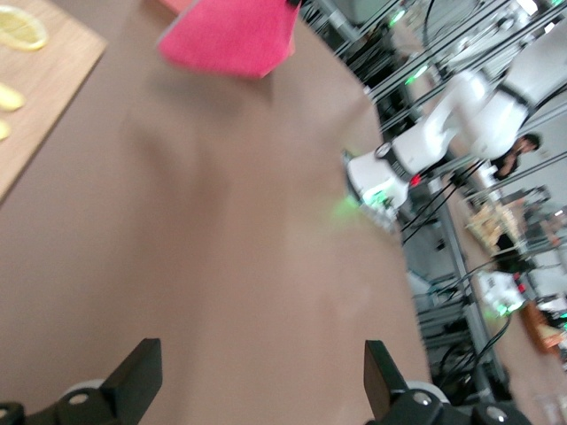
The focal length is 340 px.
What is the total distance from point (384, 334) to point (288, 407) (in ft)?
1.119

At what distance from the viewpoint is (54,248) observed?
14.34 inches

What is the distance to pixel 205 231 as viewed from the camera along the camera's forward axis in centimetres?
52.1

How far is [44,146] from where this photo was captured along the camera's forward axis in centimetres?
40.1

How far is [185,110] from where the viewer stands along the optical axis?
0.606 meters

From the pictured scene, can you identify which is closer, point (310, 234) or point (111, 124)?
point (111, 124)

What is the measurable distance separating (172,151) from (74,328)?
29.2 centimetres

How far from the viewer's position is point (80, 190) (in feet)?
1.342

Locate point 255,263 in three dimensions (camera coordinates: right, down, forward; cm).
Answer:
(-5.1, 7.8, 56.7)

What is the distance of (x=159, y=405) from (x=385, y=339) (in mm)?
522

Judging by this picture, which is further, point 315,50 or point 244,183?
point 315,50

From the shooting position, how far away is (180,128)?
57.6cm

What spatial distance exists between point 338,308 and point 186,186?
1.226 feet

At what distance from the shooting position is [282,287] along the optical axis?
0.588 meters

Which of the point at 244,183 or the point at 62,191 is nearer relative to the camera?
the point at 62,191

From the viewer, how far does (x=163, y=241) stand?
0.461 meters

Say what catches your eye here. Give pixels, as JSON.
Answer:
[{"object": "cloth", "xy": [235, 36]}]

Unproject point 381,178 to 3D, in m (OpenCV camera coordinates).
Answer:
(0.256, -0.102, 0.925)
